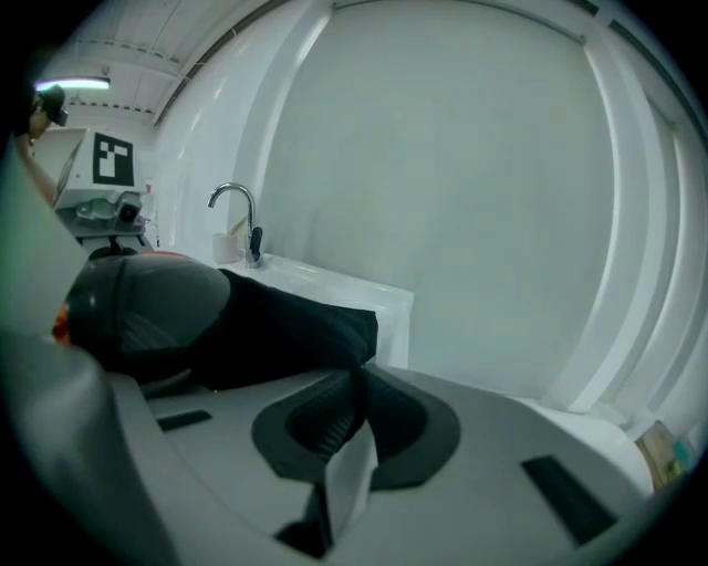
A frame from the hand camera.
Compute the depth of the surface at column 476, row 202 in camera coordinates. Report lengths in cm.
About 40.7 cm
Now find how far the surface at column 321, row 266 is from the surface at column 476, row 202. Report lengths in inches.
About 22.1 in
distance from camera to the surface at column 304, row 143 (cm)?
About 54.4 cm
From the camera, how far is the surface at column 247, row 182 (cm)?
About 58.9 cm
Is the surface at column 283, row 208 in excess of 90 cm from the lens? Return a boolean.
False
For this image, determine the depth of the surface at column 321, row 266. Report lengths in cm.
About 61.9 cm
